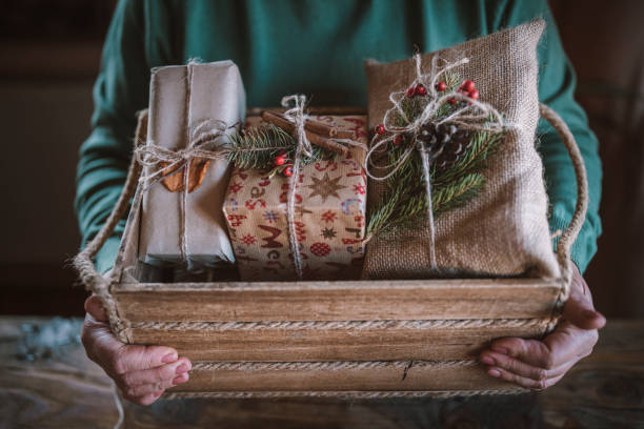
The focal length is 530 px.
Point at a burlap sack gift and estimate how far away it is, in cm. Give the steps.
Location: (506, 170)
Edges: (464, 276), (487, 36)
Size in pixels = sqrt((487 - 464)**2 + (276 - 36)**2) = 241 px
Real size ~ 20.8 cm
Depth = focal length * real size / size in pixels = 530 * 20.8 / 241 = 45.7 cm
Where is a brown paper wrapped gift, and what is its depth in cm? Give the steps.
Location: (173, 133)
Edges: (181, 261), (198, 65)
Size in pixels = sqrt((198 - 181)**2 + (261 - 65)**2) = 197 px
Real size ~ 18.4 cm
Depth = focal length * real size / size in pixels = 530 * 18.4 / 197 = 49.5 cm
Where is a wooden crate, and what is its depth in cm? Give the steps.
Location: (325, 329)
Edges: (120, 317), (540, 335)
Size in pixels = sqrt((540 - 120)**2 + (335 - 317)**2) = 420 px
Real size ~ 35.7 cm
Depth = focal length * real size / size in pixels = 530 * 35.7 / 420 = 45.0 cm
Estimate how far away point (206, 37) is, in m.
0.671
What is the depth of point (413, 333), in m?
0.454
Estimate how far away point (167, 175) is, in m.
0.492
